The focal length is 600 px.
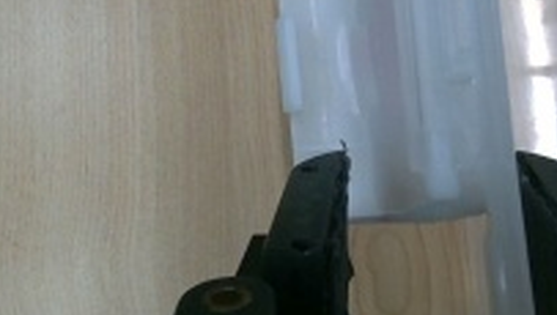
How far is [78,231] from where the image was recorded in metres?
0.19

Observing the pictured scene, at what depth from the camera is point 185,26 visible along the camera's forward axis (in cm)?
18.8

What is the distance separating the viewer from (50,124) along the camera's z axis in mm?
195

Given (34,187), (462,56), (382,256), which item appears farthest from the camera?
(34,187)

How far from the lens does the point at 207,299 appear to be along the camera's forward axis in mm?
72

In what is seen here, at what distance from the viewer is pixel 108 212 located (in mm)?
189

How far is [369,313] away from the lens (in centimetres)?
17.1

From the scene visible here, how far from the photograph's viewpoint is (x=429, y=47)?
73mm

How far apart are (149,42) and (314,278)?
132 mm

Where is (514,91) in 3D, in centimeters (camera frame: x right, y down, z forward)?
(6.8, -1.9, 16.5)

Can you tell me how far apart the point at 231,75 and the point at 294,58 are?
0.02 m

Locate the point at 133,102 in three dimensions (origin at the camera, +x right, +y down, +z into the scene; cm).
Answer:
(-4.3, -1.6, 19.0)

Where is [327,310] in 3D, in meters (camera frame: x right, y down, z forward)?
(0.007, 0.020, 0.077)

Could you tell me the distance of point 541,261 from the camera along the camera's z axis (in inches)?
3.10

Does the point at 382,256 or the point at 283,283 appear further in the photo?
the point at 382,256

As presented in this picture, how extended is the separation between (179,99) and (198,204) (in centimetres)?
3.2

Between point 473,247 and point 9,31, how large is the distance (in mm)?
155

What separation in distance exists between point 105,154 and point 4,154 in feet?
0.10

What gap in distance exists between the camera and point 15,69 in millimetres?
198

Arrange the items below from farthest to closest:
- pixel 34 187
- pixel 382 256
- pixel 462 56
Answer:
pixel 34 187
pixel 382 256
pixel 462 56

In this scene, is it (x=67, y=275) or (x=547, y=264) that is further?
(x=67, y=275)

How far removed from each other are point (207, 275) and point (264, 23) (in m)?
0.08
